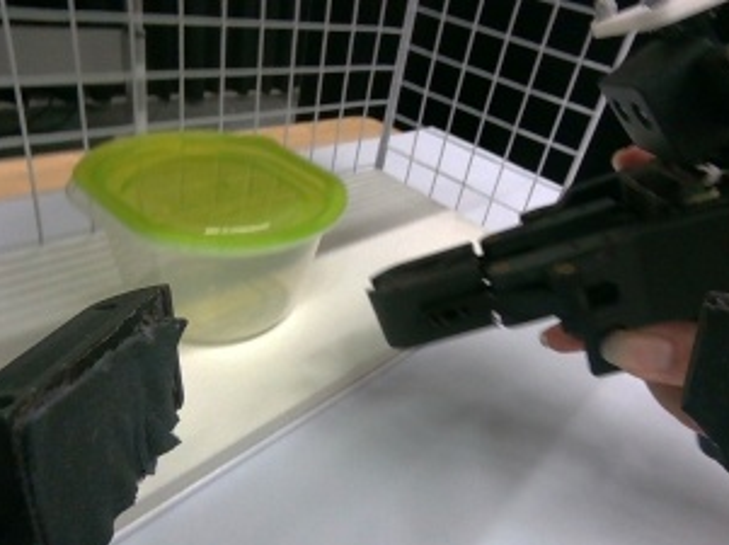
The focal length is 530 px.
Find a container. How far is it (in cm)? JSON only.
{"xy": [214, 207], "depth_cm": 23.8}
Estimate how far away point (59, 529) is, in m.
0.06
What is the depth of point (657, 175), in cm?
17.9
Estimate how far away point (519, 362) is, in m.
0.29
